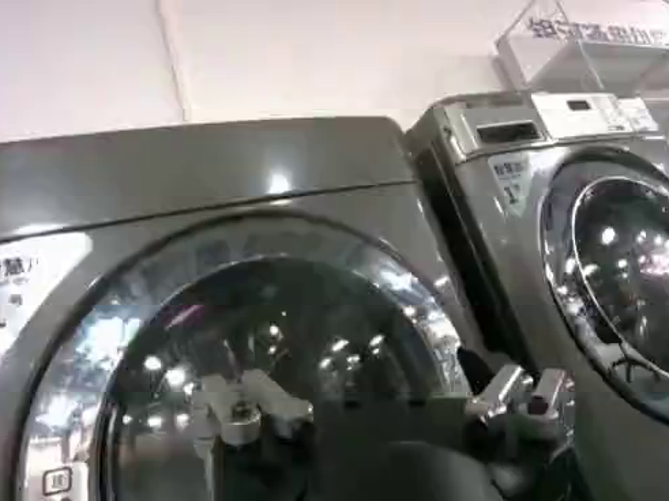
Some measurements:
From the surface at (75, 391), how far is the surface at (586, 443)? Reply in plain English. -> That's roughly 28 inches.
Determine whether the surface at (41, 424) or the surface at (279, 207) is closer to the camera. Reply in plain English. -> The surface at (41, 424) is the nearer one.
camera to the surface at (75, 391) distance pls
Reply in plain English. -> That's 20 inches.
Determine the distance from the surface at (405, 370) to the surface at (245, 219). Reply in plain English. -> Approximately 13 inches.
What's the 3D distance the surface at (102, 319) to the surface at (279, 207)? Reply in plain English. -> approx 11 inches
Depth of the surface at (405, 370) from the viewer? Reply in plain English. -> Maybe 26 inches.
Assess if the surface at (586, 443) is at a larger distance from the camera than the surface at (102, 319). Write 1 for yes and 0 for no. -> 1
